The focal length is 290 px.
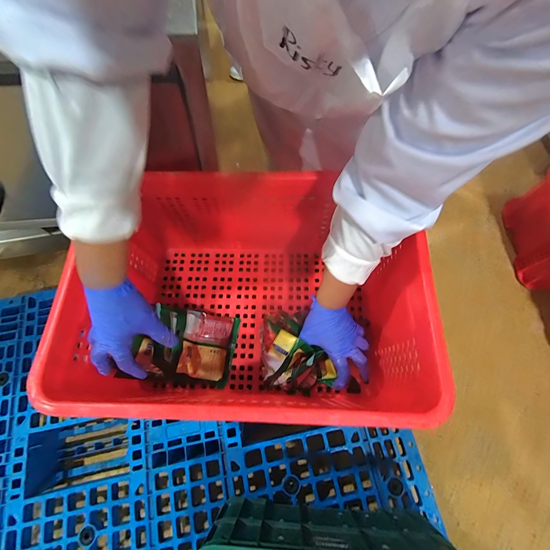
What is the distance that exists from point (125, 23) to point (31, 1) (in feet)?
0.187

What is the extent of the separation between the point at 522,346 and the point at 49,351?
1290mm

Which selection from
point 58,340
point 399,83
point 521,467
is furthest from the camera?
point 521,467

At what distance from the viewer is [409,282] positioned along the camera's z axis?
0.420 meters

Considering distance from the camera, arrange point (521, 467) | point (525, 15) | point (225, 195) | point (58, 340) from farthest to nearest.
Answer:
point (521, 467), point (225, 195), point (58, 340), point (525, 15)

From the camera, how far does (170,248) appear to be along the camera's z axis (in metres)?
0.673

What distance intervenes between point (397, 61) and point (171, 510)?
96.1cm

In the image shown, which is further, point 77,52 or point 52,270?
point 52,270

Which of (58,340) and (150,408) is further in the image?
(58,340)

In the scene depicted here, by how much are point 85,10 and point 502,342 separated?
4.169 ft

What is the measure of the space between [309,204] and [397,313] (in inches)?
9.20

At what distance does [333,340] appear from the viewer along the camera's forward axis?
471 mm

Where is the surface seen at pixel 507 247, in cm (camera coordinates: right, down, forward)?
(87.8, -10.4, 108.8)

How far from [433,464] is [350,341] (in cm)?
66.5

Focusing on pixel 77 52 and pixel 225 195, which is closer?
pixel 77 52

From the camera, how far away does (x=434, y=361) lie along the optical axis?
0.355 m

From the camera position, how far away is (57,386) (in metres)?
0.376

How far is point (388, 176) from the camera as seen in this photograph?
28.4 cm

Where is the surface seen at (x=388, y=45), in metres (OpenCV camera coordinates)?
(0.077, -0.155, 0.195)

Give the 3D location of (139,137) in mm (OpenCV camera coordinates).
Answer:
(-130, -131, 277)

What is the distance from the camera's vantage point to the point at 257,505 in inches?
27.71

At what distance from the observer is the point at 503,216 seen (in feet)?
3.786

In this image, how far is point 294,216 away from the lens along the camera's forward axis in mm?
551
